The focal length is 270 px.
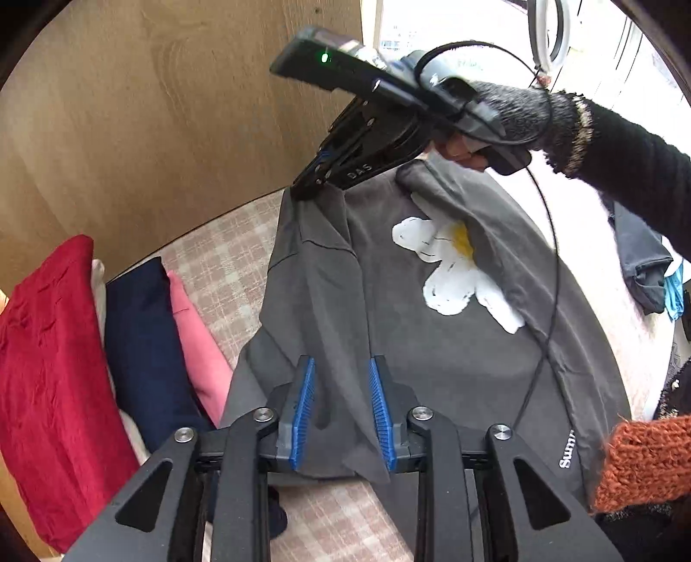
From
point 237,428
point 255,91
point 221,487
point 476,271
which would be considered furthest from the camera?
point 476,271

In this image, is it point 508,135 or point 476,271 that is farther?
point 476,271

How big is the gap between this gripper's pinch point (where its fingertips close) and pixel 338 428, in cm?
8.6

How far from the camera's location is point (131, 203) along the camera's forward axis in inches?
8.17

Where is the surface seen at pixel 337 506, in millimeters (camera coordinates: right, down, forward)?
(-3, 178, 169)

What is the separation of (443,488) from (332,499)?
0.582ft

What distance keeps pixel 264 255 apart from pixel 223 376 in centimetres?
12.4

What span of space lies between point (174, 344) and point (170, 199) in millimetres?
167

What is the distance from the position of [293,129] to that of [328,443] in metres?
0.30

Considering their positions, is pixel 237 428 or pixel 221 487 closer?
pixel 221 487

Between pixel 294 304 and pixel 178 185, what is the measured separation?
183 mm

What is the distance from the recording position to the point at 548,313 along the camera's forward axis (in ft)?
0.70

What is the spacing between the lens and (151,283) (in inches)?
7.24

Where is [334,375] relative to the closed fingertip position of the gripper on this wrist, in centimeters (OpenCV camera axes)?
(-0.4, 2.5, 5.6)

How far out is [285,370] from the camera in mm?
199

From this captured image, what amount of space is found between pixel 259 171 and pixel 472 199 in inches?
9.50

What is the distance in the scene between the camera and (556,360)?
199 mm

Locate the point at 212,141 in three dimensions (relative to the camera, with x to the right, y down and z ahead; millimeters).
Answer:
(-129, -152, 213)

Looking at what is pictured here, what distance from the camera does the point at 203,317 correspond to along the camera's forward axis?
0.757ft

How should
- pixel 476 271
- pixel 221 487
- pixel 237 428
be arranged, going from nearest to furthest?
1. pixel 221 487
2. pixel 237 428
3. pixel 476 271

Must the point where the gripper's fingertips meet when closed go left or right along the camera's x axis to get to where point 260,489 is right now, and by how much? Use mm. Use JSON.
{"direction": "left", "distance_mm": 20}

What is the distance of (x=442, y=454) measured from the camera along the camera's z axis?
0.196ft

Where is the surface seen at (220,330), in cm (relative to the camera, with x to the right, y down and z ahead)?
(-11.1, 3.5, 22.7)

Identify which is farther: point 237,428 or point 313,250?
point 313,250

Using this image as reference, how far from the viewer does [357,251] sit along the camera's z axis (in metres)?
0.25

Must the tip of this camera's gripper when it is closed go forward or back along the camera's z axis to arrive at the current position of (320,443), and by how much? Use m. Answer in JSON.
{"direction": "forward", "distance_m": 0.049}

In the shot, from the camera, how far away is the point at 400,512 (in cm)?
16.5
